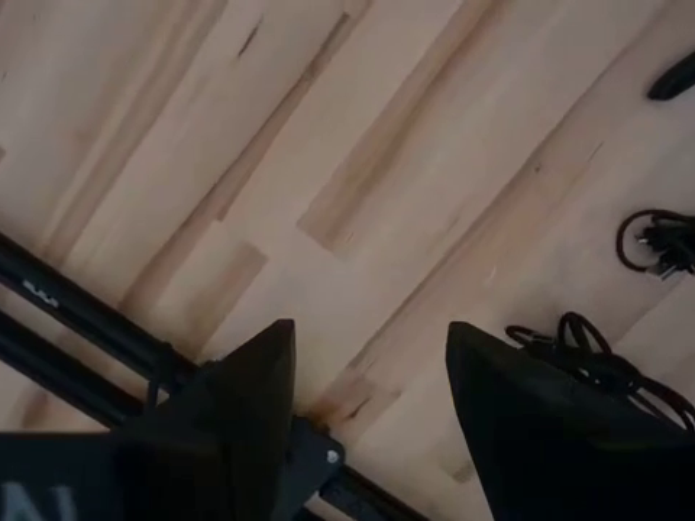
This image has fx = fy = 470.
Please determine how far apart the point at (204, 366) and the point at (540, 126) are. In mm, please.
about 285 mm
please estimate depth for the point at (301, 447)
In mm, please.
about 340 mm
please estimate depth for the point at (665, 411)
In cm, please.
about 34.6 cm
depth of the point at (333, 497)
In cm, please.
about 35.8 cm
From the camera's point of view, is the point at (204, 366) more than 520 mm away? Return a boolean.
false
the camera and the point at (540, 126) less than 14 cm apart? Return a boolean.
false
